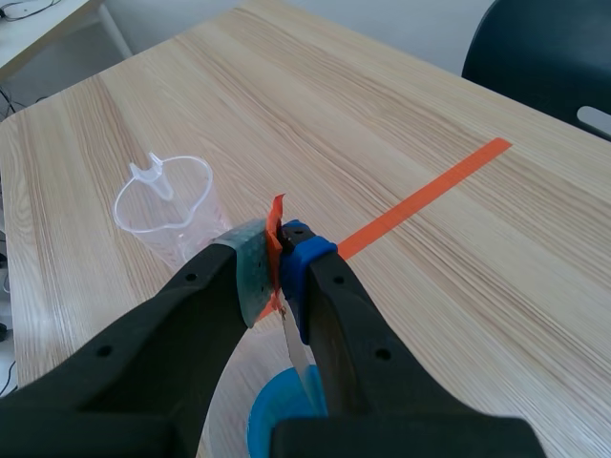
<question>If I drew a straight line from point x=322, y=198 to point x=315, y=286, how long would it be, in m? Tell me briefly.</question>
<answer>About 0.311 meters.</answer>
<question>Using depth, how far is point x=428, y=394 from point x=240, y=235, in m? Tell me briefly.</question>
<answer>0.071 meters</answer>
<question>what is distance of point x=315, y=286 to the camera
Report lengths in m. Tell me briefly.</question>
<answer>Roughly 0.092 meters from the viewpoint.</answer>
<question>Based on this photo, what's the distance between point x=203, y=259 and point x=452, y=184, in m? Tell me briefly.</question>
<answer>Best guess: 0.328 meters.</answer>
